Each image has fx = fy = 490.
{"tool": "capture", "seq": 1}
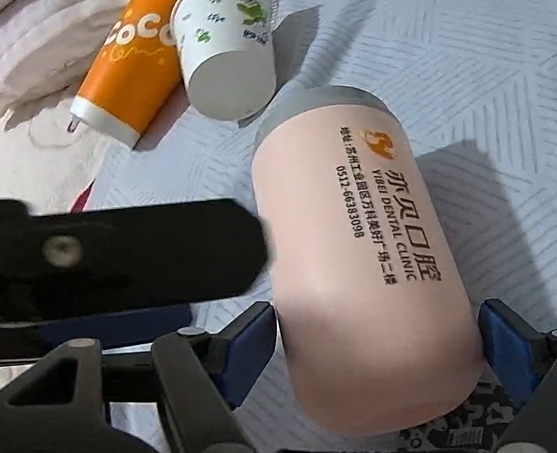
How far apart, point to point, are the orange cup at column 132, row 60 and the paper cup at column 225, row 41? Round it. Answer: Approx. 4 in
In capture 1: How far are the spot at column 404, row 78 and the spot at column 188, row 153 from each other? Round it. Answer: Approx. 6 in
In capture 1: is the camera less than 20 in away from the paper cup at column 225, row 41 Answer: Yes
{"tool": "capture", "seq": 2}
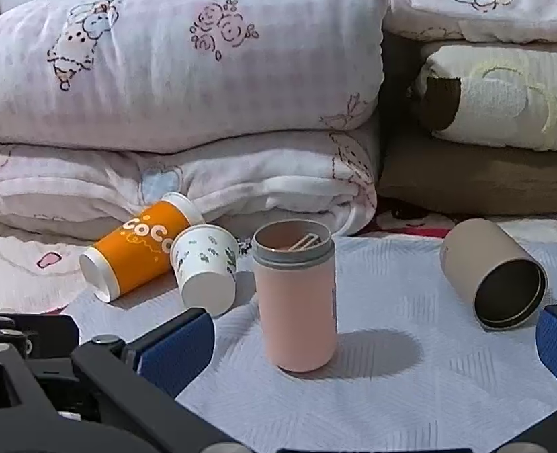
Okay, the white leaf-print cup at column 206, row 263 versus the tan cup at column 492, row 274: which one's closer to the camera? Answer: The tan cup
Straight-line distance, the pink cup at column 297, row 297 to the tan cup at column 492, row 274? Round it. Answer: Approx. 7 in
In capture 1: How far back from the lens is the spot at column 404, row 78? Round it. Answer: Approx. 9 in
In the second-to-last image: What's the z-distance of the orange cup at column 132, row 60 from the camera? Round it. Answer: Approx. 13 in
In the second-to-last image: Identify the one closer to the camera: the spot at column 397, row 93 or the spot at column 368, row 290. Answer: The spot at column 368, row 290
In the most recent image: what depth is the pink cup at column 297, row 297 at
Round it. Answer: Approx. 14 in
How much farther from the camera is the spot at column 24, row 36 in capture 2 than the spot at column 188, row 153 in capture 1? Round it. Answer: 11 in
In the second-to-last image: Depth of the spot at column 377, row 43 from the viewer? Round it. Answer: Approx. 10 in
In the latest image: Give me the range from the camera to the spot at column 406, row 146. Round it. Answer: Approx. 28 in
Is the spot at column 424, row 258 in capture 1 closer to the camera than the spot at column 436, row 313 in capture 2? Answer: Yes
